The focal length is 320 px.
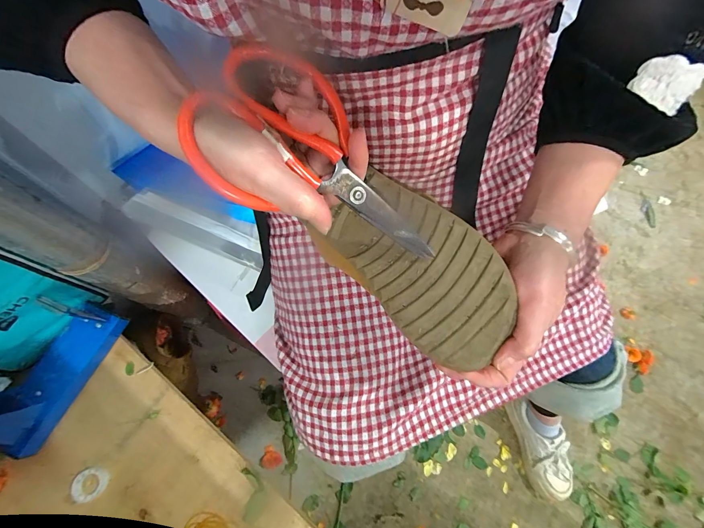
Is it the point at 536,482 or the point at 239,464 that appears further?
the point at 536,482

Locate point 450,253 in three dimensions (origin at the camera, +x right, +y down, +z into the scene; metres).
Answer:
(0.075, -0.008, 0.242)

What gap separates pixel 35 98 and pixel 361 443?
1.683ft

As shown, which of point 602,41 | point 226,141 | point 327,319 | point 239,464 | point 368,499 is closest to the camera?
point 226,141

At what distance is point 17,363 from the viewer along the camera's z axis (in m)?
0.444

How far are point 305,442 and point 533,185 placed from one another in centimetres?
33.5

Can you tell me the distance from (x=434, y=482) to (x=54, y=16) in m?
0.927

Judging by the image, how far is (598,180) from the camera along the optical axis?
24.1cm

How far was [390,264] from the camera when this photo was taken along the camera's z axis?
255mm

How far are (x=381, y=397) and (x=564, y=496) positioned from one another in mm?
692

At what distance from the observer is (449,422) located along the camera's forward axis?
13.63 inches

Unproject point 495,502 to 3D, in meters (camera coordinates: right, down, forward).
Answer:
(0.334, 0.554, 0.742)

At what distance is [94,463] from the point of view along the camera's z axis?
43.4 centimetres

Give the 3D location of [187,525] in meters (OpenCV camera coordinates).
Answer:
(-0.219, 0.349, 0.426)

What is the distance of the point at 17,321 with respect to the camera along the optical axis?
15.85 inches

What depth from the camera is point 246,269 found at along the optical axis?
0.504 m

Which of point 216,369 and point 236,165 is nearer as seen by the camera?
point 236,165

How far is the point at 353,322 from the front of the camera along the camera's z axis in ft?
1.096

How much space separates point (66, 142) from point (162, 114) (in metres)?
0.344

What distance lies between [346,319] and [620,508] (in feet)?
3.022

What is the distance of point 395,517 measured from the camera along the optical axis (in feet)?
2.333

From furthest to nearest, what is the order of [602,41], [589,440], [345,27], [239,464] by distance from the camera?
[589,440], [239,464], [602,41], [345,27]

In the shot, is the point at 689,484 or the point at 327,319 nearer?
the point at 327,319
